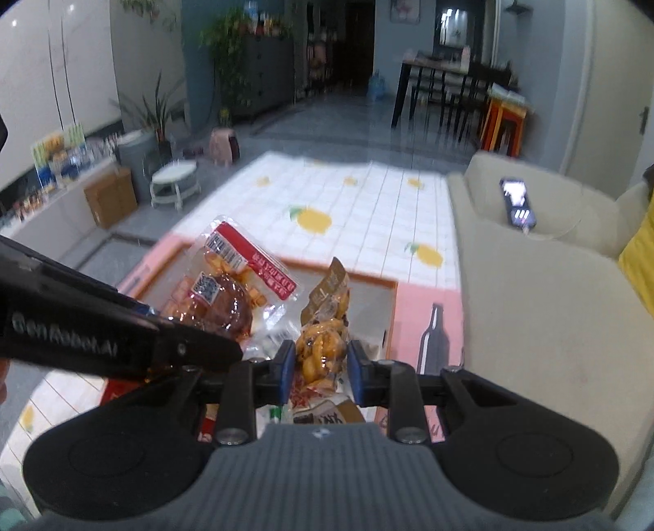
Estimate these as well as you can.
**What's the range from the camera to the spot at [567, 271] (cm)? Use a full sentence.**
Along the camera's viewing axis, the spot at [567, 271] is 52.4 cm out.

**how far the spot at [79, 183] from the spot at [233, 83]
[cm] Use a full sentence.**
The distance of the spot at [79, 183] from the spot at [233, 83] is about 185.0 cm.

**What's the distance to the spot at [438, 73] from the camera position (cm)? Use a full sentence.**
The depth of the spot at [438, 73] is 279.0 cm.

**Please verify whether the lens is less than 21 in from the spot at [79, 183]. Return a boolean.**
False

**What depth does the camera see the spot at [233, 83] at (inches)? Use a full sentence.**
Seen from the camera, the spot at [233, 83] lies at a depth of 95.1 in.

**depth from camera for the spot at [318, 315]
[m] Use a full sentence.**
The spot at [318, 315] sits 0.149 m from the camera.

